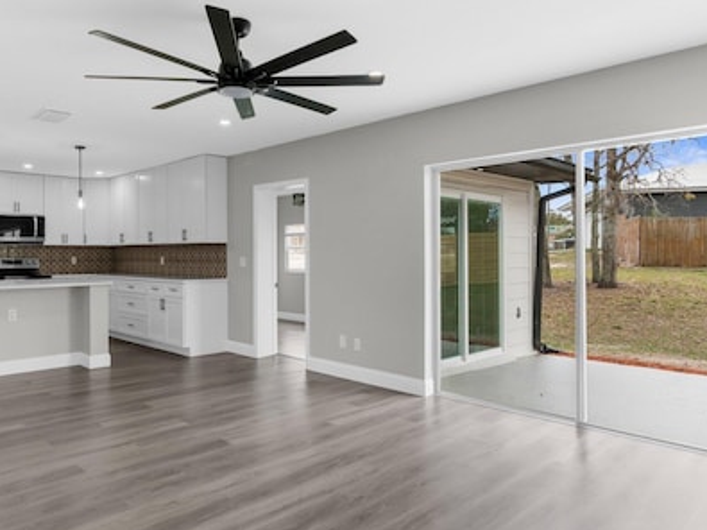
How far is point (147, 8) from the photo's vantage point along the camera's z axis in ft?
9.30

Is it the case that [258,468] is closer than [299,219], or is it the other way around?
[258,468]

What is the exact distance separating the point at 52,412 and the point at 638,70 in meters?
5.00

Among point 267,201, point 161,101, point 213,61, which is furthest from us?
point 267,201

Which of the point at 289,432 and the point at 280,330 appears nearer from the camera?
the point at 289,432

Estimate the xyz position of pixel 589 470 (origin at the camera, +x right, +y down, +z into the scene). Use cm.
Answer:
(139, 122, 340)

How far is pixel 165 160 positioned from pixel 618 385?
582cm

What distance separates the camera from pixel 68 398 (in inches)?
185

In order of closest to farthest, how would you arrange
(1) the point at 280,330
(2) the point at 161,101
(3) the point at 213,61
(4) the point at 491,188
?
1. (3) the point at 213,61
2. (2) the point at 161,101
3. (4) the point at 491,188
4. (1) the point at 280,330

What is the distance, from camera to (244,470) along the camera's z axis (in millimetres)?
3251

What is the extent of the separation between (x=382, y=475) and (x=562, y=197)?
2634 millimetres

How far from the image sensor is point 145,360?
6502 millimetres

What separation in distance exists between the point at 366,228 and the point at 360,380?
152 cm

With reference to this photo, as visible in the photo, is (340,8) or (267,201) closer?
(340,8)

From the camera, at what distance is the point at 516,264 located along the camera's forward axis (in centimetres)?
520

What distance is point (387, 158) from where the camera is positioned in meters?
5.30

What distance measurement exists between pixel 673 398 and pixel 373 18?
363cm

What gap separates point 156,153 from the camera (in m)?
6.71

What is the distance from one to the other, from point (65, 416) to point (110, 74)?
2.65 metres

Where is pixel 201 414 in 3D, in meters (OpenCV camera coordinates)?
(-1.23, 1.20, 4.34)

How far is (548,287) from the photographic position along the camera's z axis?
466 centimetres

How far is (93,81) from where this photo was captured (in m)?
3.94

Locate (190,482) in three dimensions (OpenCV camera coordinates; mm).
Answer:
(-924, 1225, 3044)
